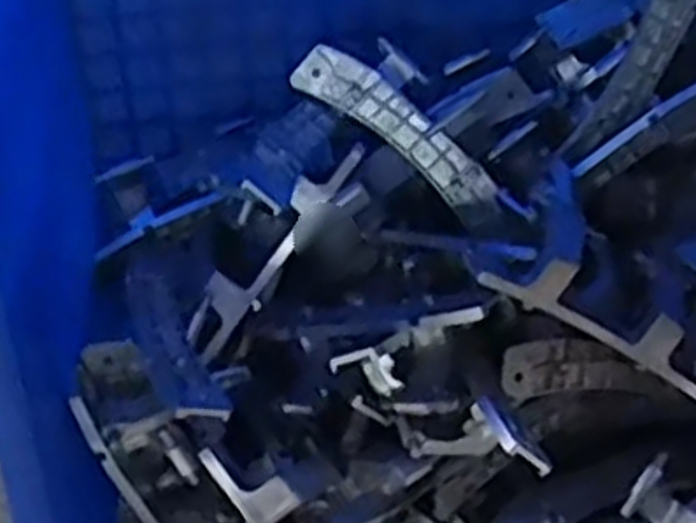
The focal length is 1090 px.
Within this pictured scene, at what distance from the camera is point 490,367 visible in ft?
1.82

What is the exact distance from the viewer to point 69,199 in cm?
58.7

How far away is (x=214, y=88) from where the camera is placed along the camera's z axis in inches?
27.18

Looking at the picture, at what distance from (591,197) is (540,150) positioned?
5.7cm

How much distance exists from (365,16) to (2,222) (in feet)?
1.03

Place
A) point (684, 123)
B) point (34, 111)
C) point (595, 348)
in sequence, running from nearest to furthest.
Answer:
point (34, 111) → point (595, 348) → point (684, 123)

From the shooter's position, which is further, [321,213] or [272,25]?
[272,25]

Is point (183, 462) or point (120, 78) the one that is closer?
point (183, 462)

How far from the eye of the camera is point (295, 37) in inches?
26.96

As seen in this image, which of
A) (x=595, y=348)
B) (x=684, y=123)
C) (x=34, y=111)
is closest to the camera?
(x=34, y=111)

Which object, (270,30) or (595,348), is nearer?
(595,348)

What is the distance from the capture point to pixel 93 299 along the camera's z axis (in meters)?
0.59

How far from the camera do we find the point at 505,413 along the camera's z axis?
1.726 ft

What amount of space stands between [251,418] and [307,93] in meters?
0.19

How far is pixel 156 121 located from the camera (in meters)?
0.70

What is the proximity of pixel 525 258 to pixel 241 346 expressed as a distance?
176 millimetres

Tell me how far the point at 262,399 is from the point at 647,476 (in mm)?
210

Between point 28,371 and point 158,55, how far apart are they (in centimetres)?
27.8

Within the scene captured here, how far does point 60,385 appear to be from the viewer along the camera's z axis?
1.695ft

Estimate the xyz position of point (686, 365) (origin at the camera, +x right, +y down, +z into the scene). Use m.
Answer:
(0.184, 0.057, 0.596)

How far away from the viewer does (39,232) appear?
50.3 centimetres

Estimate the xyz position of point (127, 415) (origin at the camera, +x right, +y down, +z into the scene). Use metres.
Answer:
(-0.109, 0.075, 0.532)

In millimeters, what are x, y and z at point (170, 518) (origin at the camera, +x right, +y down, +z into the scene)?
(-97, 140, 593)
